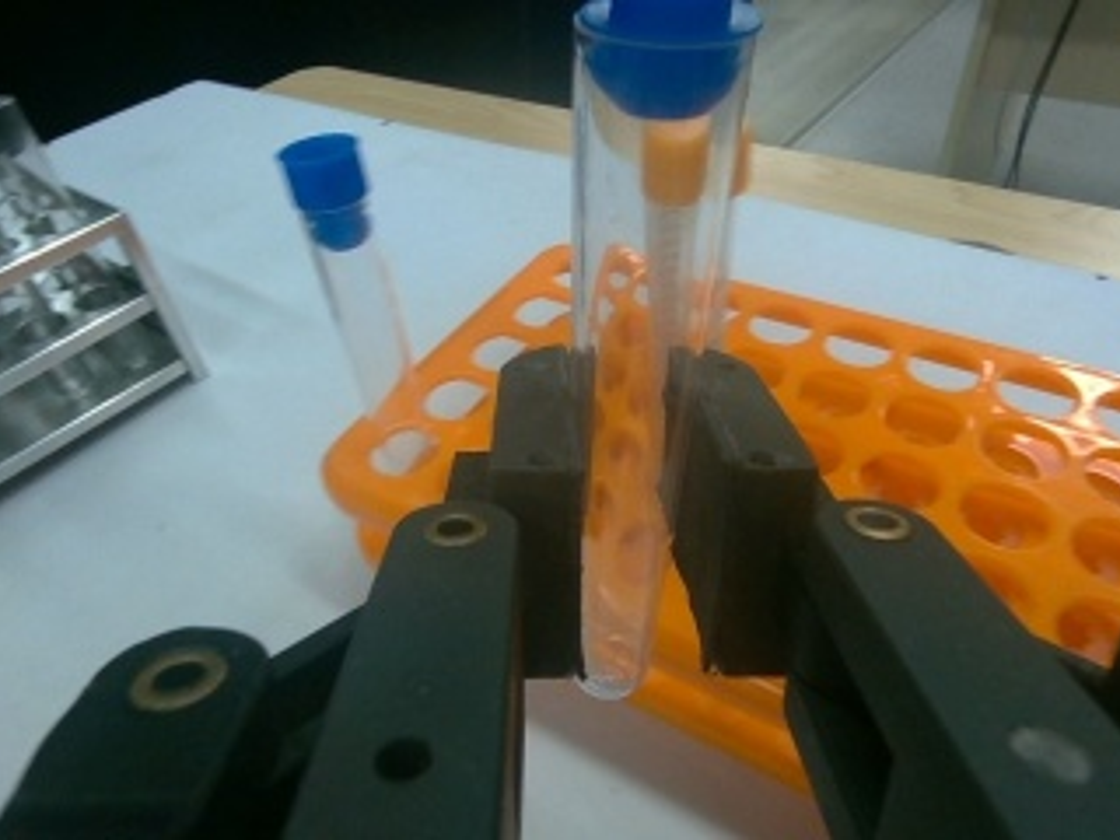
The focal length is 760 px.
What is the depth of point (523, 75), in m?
1.33
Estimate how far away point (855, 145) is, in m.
1.87
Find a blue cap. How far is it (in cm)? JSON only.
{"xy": [323, 159], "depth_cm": 14.6}
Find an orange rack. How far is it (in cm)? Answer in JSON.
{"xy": [1111, 488], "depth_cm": 17.3}
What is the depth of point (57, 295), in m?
0.26
